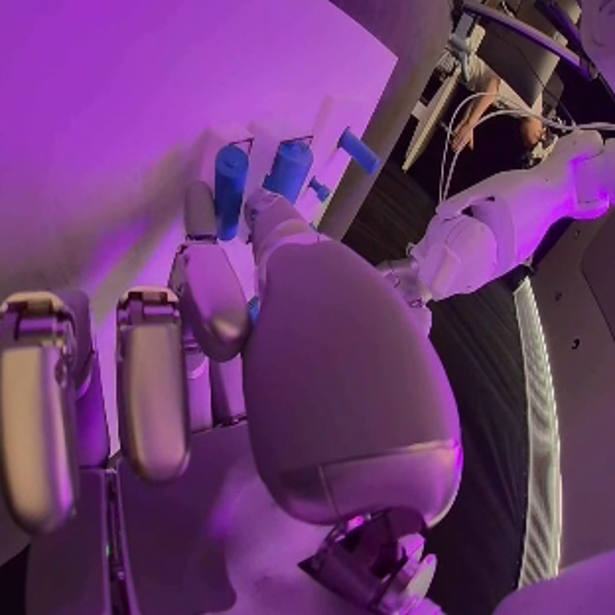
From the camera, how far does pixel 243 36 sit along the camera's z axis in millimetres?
86

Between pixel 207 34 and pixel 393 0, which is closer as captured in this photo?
pixel 207 34

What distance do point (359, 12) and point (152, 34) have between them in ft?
0.520

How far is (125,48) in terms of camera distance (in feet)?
0.168

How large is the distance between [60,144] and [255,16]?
3.49 inches

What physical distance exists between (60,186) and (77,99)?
2.6 centimetres

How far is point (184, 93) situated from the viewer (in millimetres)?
81

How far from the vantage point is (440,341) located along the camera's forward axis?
4.757ft

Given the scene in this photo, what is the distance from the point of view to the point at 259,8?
0.270 feet

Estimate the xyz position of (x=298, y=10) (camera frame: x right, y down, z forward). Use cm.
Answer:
(0.2, -11.7, 10.0)

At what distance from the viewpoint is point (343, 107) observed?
210 mm

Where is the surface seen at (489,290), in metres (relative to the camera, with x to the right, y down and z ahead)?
(1.734, -0.079, 2.256)

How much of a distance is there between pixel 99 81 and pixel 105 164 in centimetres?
2.6

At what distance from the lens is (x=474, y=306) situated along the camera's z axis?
6.272 ft

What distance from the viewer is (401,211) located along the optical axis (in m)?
1.966

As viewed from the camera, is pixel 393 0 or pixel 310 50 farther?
pixel 393 0

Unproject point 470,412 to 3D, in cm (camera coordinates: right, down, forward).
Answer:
(91.7, 47.9, 134.3)

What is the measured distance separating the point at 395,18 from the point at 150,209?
0.265 m

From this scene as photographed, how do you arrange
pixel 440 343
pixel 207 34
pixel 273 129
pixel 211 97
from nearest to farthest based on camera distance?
pixel 207 34 < pixel 211 97 < pixel 273 129 < pixel 440 343

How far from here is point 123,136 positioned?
2.77 inches

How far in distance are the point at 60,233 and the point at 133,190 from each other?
0.034 meters

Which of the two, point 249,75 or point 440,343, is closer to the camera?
point 249,75

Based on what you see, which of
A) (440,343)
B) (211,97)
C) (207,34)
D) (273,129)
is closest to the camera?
(207,34)
